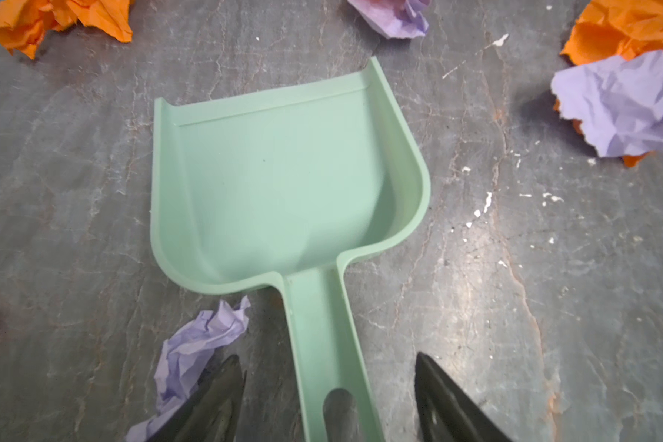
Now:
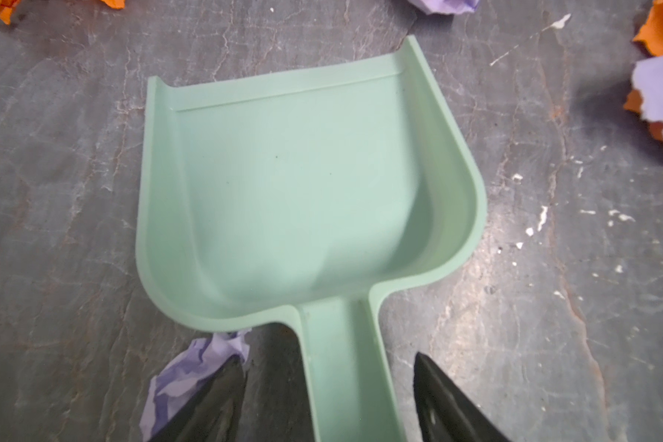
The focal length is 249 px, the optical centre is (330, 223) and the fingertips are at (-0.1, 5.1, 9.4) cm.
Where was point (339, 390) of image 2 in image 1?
[316, 339]
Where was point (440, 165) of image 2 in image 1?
[399, 161]
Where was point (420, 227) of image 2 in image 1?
[385, 213]
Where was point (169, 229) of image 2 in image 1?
[175, 221]
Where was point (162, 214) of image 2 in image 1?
[169, 209]
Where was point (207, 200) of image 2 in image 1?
[207, 197]
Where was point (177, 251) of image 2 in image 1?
[182, 239]
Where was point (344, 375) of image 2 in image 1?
[321, 327]
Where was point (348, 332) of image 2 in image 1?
[323, 294]
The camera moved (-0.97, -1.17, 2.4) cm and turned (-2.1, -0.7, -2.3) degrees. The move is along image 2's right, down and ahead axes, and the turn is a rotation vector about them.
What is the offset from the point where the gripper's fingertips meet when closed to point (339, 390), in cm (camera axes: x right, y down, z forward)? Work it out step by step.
Match in image 1: (316, 339)
Lens distortion: small
Without the rotation = (316, 339) rotated by (2.1, 0.7, 2.3) degrees = (315, 327)
Shift in y = 327 - 390 = -63 px
Pixels from centre = 327 - 223 = 104 px
Depth = (focal length * move down - pixels from centre * move ahead) / shift = (249 * (-1.17) - 104 * 2.4) / (-63) = (-291.33 - 249.6) / (-63) = -540.93 / (-63) = 8.6 cm
Right of the camera: about 0.3 cm
Down from the camera: about 5.4 cm
From the fingertips = (right, down, depth) - fingertips = (0.3, 5.4, 8.6) - (-0.1, 5.1, 9.4) = (0.4, 0.3, -0.8) cm
Between the fingers? yes
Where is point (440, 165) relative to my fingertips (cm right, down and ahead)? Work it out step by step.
Match in image 1: (399, 161)
Lens distortion: small
Without the rotation = (399, 161) rotated by (2.1, 0.7, 2.3) degrees = (406, 154)
Shift in x = 406 - 440 = -34 px
Pixels from centre = 406 - 330 = 76 px
Depth = (focal length * move right - pixels from centre * move ahead) / shift = (249 * (-0.97) - 76 * 2.4) / (-34) = (-241.53 - 182.4) / (-34) = -423.93 / (-34) = 12.5 cm
Right of the camera: about 5.5 cm
Down from the camera: about -2.7 cm
From the fingertips = (right, down, depth) - fingertips = (5.5, -2.7, 12.5) - (-0.1, 5.1, 9.4) = (5.6, -7.8, 3.1) cm
Between the fingers? no
